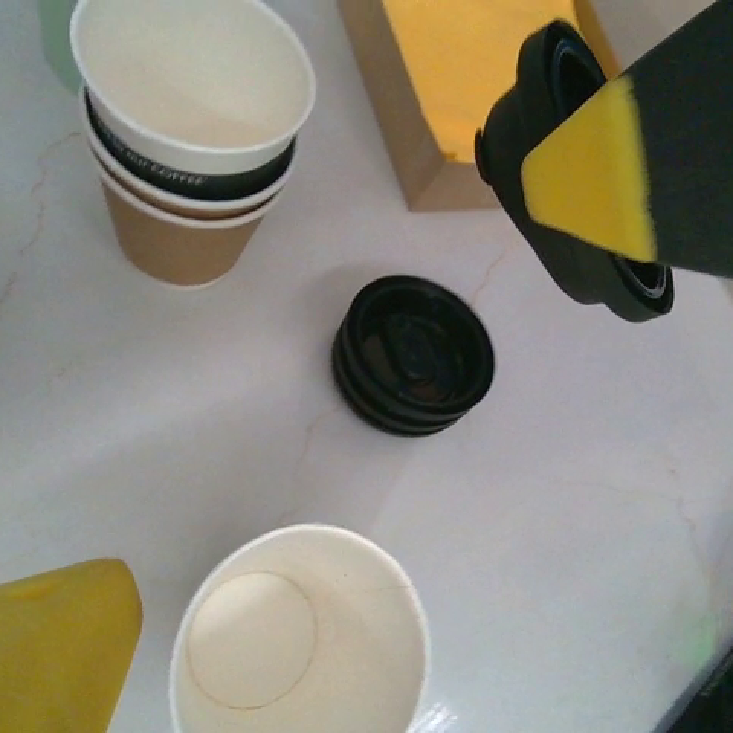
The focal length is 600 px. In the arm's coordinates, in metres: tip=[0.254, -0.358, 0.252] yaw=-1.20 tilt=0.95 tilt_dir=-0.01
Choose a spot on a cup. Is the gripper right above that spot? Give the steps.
Cup: pixel (301, 643)
Spot straight below the gripper: (217, 613)
Gap right in the picture ≈ 0.042 m
Gap up in the picture ≈ -0.014 m
Picture right, in the arm's axes = (cos(yaw), sin(yaw)) = (cos(-1.20), sin(-1.20)) = (0.362, -0.932)
Picture up, in the arm's axes = (-sin(yaw), cos(yaw)) = (0.932, 0.362)
Move = gap right · picture right + gap up · picture up = 0.042 · (0.362, -0.932) + (-0.014) · (0.932, 0.362) = (0.002, -0.044) m
Target = tip + move = (0.254, -0.358) + (0.002, -0.044) = (0.256, -0.402) m
Length of the move = √(0.002² + (-0.044)²) = 0.044 m
Lined up (within 0.02 m)? 0.044 ≥ 0.02, so no
